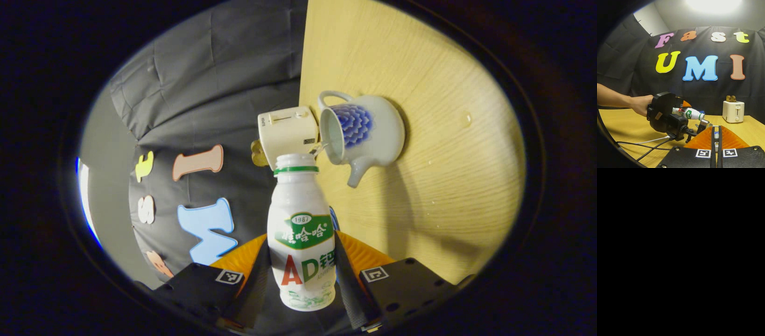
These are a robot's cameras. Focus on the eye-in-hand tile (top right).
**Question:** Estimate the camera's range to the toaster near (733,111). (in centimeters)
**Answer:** From where the picture was taken, the toaster near (733,111) is about 42.9 cm away.

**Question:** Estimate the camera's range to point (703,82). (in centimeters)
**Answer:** From where the picture was taken, point (703,82) is about 78.8 cm away.

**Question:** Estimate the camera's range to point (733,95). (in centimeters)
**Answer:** From where the picture was taken, point (733,95) is about 66.1 cm away.

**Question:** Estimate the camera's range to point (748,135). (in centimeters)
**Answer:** From where the picture was taken, point (748,135) is about 21.1 cm away.

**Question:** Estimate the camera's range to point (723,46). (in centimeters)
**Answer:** From where the picture was taken, point (723,46) is about 78.0 cm away.

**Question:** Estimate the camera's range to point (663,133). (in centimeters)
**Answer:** From where the picture was taken, point (663,133) is about 33.9 cm away.

